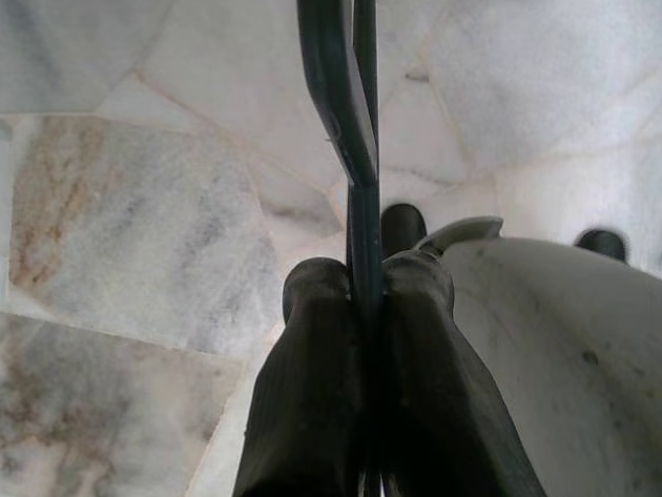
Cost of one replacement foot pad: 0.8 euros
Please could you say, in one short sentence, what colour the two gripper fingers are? The gripper fingers are black.
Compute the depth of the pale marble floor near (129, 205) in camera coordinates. About 62.6 centimetres
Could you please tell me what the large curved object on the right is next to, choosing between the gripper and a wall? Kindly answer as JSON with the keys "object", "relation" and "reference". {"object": "large curved object", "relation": "next to", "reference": "gripper"}
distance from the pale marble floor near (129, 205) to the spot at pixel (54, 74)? About 21.1 centimetres
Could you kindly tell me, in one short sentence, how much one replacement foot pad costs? One replacement foot pad costs 0.8 euros.
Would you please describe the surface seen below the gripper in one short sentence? It is a floor of pale, veined marble pieces.
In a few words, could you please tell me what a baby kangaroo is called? A joey
